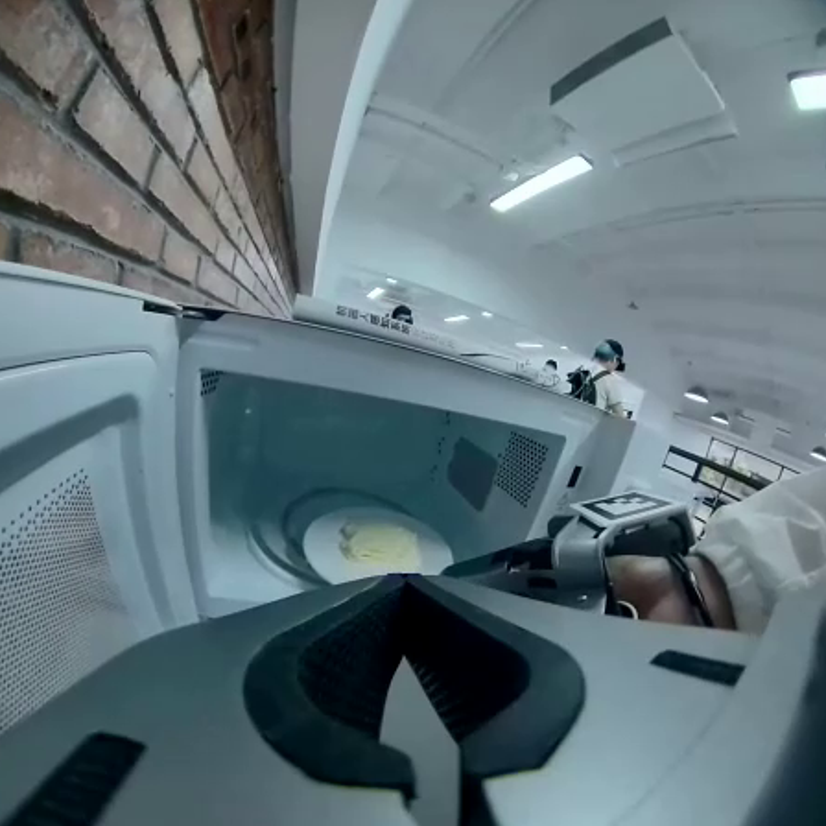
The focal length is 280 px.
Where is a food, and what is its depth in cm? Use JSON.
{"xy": [389, 548], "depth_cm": 28.2}
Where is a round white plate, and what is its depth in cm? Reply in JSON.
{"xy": [323, 561], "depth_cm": 24.4}
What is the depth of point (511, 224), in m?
2.87
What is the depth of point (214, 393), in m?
0.17
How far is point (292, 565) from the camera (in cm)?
23.4
